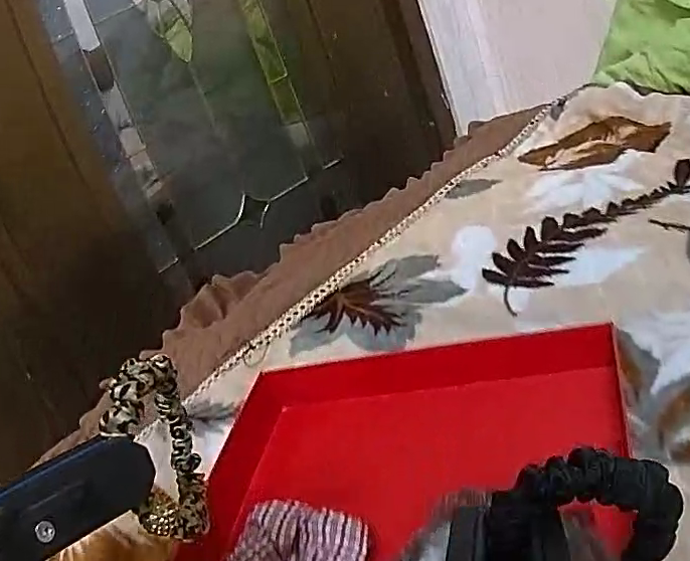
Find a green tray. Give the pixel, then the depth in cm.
This image doesn't seem to have a green tray in it.
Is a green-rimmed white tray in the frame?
No
Where in the image can you see the black scrunchie?
(x=610, y=489)
Where in the image can you see a red tray?
(x=428, y=412)
